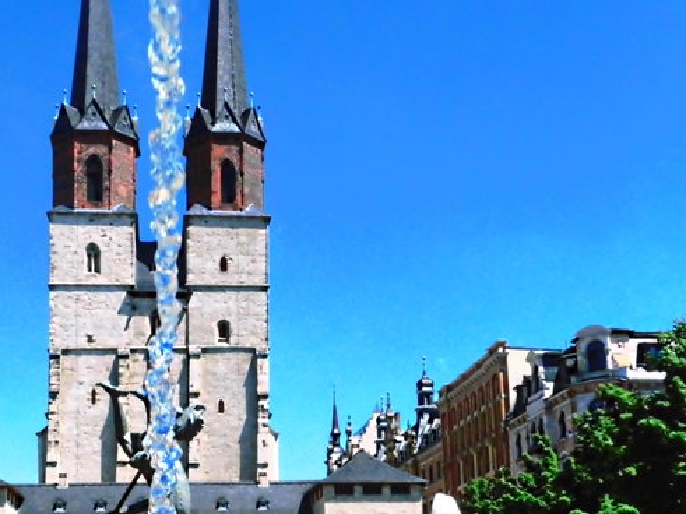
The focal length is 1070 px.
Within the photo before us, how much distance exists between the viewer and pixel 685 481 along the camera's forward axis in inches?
1031

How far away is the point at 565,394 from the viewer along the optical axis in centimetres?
6515

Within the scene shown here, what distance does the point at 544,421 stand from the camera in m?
69.5

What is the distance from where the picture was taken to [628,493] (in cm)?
2774

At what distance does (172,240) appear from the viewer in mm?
6625

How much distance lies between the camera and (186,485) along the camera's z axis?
675cm

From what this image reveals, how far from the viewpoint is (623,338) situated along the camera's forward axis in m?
69.1
